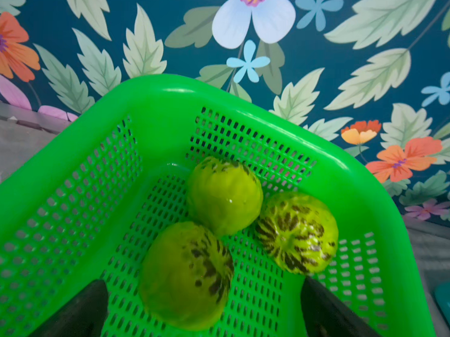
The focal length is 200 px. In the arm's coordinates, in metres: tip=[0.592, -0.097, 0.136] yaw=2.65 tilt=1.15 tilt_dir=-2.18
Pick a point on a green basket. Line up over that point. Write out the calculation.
Green basket: at (166, 95)
Spot straight below the gripper: (192, 303)
Gap right in the image ≈ -0.037 m
Gap up in the image ≈ 0.157 m
Image right, in the arm's axes = (cos(yaw), sin(yaw)) = (cos(2.65), sin(2.65)) = (-0.882, 0.472)
Image up, in the arm's axes = (-sin(yaw), cos(yaw)) = (-0.472, -0.882)
Move = gap right × image right + gap up × image up = -0.037 × (-0.882, 0.472) + 0.157 × (-0.472, -0.882) = (-0.041, -0.156) m
Target = tip + move = (0.592, -0.097) + (-0.041, -0.156) = (0.551, -0.253) m
Length of the move = √((-0.041)² + (-0.156)²) = 0.161 m
Lined up before moving (within 0.02 m)? 0.161 ≥ 0.02, so no
